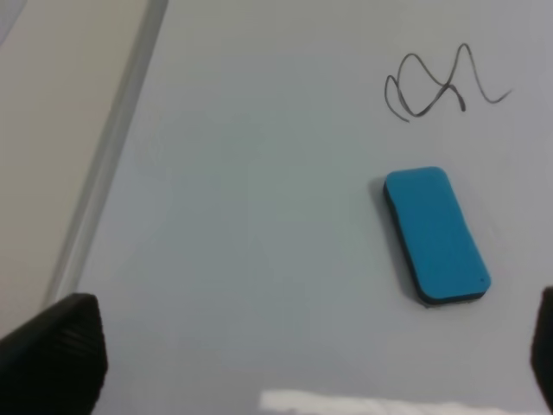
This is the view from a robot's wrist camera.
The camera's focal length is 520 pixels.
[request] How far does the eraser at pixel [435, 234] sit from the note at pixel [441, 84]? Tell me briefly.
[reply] About 14.6 cm, straight-line.
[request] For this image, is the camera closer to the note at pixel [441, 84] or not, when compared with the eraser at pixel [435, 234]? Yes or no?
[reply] no
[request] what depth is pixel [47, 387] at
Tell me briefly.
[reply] Somewhere near 10.0 cm.
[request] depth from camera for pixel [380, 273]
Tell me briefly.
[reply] 34.2 cm.
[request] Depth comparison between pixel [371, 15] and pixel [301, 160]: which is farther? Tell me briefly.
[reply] I think pixel [371, 15].
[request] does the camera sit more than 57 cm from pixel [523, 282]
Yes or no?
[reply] no
